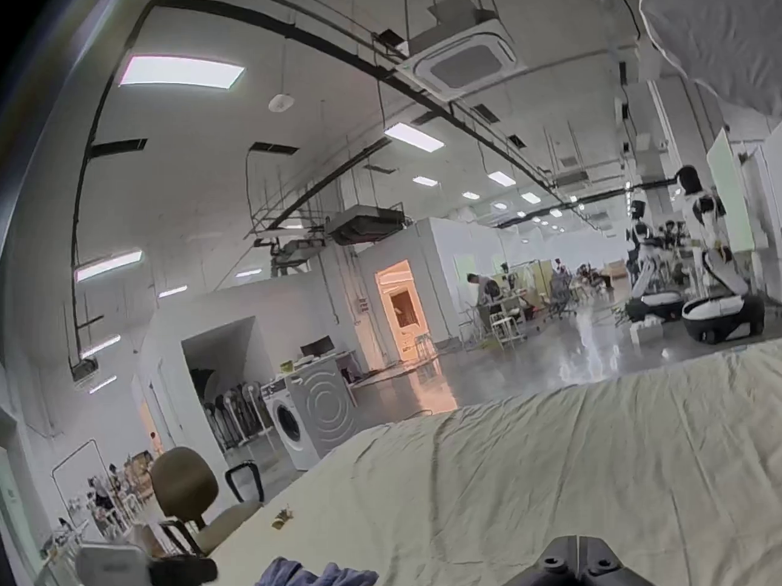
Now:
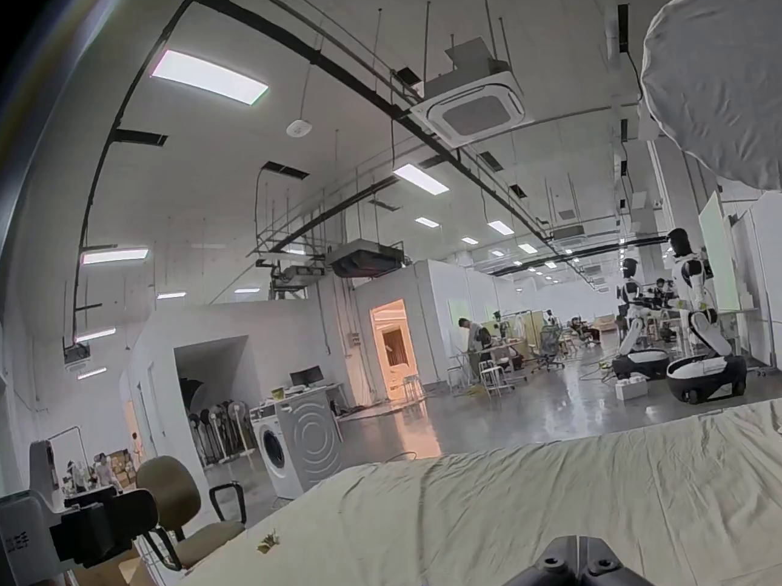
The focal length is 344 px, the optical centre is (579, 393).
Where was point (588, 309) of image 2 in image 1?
[598, 256]
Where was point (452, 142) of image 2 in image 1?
[443, 96]
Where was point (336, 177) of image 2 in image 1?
[326, 146]
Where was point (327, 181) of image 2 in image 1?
[317, 152]
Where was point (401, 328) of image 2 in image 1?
[408, 289]
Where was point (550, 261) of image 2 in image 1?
[555, 209]
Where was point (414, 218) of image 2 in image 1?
[412, 178]
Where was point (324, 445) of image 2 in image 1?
[338, 412]
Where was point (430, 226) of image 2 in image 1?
[428, 184]
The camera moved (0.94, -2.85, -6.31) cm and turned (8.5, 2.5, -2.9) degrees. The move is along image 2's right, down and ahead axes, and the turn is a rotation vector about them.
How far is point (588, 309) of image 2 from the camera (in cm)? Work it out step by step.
Match in image 1: (598, 256)
Lens distortion: small
With the camera's turn undone = (598, 256) rotated by (-8.5, -2.5, 2.9) degrees = (588, 313)
Shift in y = 313 − 309 = 4 px, too small to triangulate
Depth by eye ≈ 749.0 cm
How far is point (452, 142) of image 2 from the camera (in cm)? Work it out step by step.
Match in image 1: (443, 96)
Lens distortion: too large to triangulate
Depth by eye ≈ 303.4 cm
